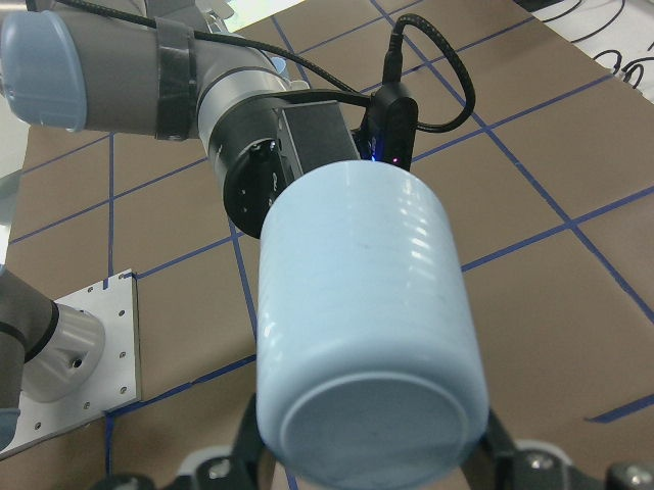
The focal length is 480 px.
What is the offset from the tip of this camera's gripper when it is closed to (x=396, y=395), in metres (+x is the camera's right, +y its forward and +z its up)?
(0.005, -0.044, 0.021)

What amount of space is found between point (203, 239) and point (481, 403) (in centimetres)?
77.8

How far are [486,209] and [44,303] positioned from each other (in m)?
0.66

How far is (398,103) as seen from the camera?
0.933 ft

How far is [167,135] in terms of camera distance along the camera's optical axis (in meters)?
0.33

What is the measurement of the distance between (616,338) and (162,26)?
1.895 ft

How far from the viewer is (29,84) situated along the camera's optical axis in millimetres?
290

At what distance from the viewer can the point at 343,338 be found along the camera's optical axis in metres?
0.12

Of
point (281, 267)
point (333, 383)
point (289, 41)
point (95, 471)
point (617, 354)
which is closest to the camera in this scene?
point (333, 383)

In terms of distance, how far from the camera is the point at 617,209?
2.179 ft

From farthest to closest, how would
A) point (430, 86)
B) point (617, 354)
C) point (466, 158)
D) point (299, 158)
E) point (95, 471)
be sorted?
point (430, 86) → point (466, 158) → point (95, 471) → point (617, 354) → point (299, 158)

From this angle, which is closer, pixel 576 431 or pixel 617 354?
pixel 576 431

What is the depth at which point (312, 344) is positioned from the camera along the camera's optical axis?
11.7 centimetres

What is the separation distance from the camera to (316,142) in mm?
200

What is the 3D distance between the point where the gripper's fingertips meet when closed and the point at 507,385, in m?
0.47

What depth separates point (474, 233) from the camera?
70.6cm

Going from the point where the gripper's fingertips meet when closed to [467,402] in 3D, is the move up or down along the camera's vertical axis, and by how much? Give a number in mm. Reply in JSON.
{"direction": "up", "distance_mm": 18}

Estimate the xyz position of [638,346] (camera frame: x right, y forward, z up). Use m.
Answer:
(0.361, 0.552, -0.119)

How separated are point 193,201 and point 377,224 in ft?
2.72

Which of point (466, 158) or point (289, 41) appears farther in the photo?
point (289, 41)

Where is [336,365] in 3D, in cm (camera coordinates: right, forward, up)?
(0.2, 11.3, -2.9)

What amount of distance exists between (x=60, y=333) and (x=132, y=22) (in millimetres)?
529

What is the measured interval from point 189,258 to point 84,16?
1.846 ft

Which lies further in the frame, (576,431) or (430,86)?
(430,86)

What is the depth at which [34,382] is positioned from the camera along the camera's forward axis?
68.4 centimetres

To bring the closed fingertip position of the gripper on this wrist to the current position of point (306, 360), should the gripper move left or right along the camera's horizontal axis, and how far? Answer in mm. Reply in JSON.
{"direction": "left", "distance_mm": 17}

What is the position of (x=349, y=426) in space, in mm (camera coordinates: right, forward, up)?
(5, 122, -47)
